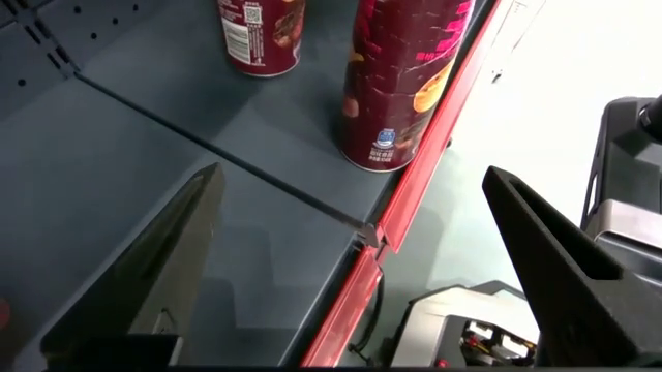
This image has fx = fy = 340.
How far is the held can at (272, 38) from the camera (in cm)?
26.4
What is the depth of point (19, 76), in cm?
27.4
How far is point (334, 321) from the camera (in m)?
0.219
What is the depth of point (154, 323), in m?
0.076
